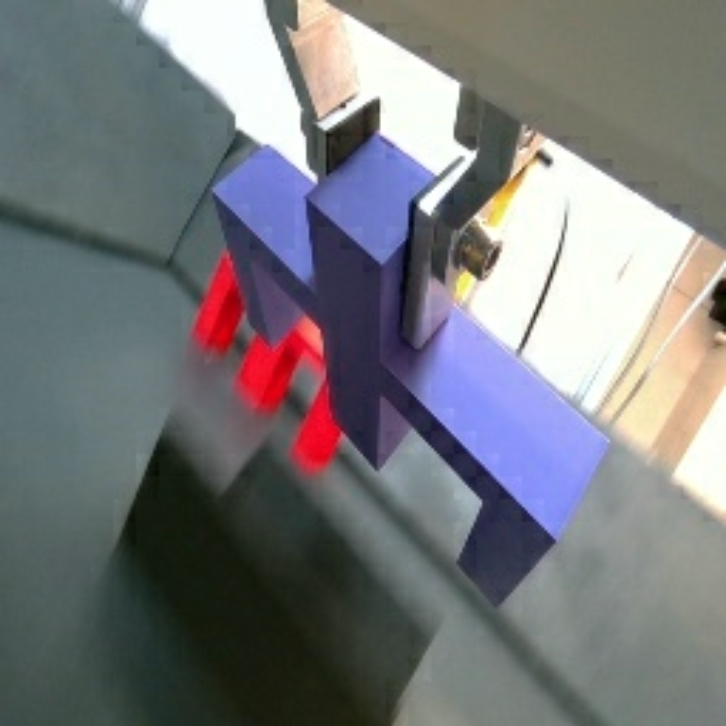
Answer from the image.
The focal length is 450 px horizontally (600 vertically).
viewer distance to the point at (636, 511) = 38.9 centimetres
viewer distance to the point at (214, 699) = 16.2 centimetres
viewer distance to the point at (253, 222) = 17.0 centimetres
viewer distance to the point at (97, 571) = 17.2 centimetres
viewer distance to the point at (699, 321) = 525.2 centimetres
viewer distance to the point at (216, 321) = 40.3 centimetres
